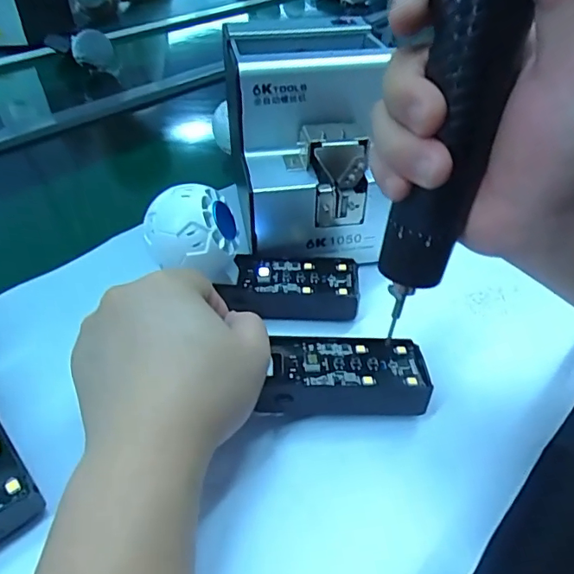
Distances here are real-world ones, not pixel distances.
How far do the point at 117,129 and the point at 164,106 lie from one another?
0.10 metres

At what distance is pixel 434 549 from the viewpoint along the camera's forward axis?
0.25 m

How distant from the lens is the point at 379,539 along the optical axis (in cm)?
25.1

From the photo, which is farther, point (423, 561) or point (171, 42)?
point (171, 42)

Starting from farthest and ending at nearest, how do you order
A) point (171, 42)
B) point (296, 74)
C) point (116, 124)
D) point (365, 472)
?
point (171, 42) → point (116, 124) → point (296, 74) → point (365, 472)

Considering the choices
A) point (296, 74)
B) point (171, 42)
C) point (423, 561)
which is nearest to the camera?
point (423, 561)

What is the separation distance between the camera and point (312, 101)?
0.37 metres

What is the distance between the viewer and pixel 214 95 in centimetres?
81.9

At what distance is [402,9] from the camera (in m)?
0.21

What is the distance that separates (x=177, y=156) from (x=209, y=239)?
0.70m

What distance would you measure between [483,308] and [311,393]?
16.9cm

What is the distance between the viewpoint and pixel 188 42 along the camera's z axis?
1.23 metres

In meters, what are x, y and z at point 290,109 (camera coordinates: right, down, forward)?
(0.003, -0.130, 0.370)

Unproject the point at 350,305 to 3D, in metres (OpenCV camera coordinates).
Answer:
(0.044, 0.013, 0.351)

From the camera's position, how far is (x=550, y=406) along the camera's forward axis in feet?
1.04

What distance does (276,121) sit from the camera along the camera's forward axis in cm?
37.4

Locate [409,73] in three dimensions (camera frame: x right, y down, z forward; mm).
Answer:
(51, -89, 210)

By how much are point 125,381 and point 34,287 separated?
22.3cm

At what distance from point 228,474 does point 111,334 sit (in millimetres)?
99

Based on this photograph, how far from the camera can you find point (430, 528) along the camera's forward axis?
25.8cm

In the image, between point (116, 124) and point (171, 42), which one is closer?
point (116, 124)

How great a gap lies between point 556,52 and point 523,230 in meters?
0.07
